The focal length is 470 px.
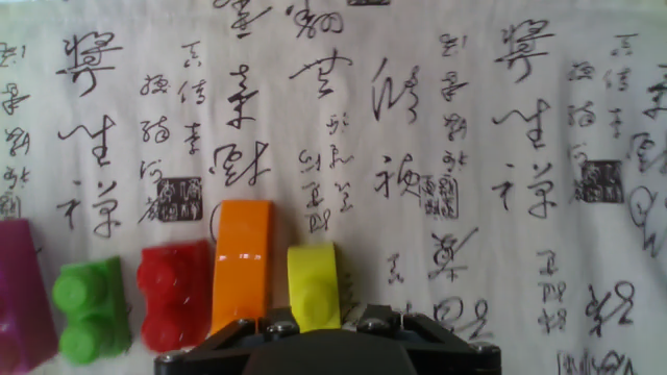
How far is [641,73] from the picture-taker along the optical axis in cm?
34.0

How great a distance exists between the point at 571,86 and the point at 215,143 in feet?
0.84

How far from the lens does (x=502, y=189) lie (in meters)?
0.34

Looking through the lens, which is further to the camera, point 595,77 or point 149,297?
point 595,77

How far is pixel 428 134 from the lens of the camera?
334mm

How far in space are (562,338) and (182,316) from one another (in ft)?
0.84

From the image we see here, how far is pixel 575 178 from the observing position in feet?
1.10

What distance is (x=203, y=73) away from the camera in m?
0.33

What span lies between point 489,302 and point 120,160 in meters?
0.27

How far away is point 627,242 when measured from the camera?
0.34 meters

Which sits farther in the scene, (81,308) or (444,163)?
(444,163)

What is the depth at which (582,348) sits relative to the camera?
33.4cm

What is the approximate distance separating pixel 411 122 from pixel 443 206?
0.06m

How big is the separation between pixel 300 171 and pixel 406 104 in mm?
89

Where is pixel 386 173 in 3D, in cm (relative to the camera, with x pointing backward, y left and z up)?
(-33.2, -3.5, 0.7)

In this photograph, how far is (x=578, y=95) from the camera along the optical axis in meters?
0.34

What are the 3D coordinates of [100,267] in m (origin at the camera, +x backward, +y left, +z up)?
(-0.302, 0.151, -0.054)

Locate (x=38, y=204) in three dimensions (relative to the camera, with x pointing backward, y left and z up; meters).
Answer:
(-0.320, 0.202, -0.015)

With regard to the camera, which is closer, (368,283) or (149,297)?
(149,297)

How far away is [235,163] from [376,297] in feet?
0.45

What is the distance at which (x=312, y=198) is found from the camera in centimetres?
32.9
